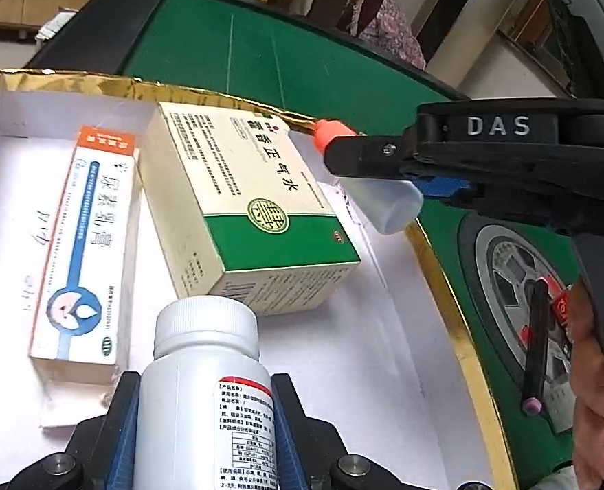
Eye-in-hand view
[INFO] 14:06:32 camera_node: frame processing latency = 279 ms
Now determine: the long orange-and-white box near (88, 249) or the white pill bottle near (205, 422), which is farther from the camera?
The long orange-and-white box.

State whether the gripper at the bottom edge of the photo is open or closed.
It is partly open, with its jaws closed around a white bottle.

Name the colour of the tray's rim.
Gold

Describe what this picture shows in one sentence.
A gripper at the bottom edge holds a white bottle over a gold-rimmed white tray with two medicine boxes, while another gripper marked DAS holds a small bottle with an orange-red cap.

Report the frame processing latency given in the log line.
The frame processing latency is 279 ms.

